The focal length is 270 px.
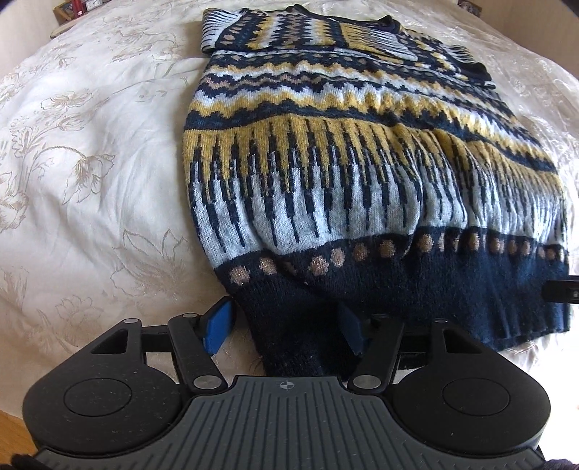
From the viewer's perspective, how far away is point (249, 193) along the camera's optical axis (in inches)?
5.39

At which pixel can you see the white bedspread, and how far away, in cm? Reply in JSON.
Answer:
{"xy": [90, 181], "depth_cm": 13.5}

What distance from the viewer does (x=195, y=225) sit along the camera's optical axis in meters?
0.132

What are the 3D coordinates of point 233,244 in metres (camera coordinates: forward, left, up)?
(0.133, 0.026, -0.002)

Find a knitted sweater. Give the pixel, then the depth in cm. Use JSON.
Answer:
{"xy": [355, 170], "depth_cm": 14.3}

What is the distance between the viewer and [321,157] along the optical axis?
143mm

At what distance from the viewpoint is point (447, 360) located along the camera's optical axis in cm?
6.3

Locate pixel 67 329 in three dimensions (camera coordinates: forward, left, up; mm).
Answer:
(109, 125, -50)

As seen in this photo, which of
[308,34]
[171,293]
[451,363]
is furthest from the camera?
[308,34]

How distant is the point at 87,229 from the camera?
0.129 meters

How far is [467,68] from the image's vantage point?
0.266m

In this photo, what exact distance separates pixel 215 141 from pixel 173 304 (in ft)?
0.310

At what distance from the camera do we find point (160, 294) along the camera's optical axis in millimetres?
131

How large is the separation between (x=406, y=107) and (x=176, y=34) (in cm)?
30.7

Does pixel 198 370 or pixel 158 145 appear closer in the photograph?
pixel 198 370

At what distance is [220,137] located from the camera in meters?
0.149

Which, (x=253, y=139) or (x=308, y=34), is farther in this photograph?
(x=308, y=34)

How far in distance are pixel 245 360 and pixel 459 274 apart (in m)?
0.137

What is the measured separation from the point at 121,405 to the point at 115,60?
13.99 inches
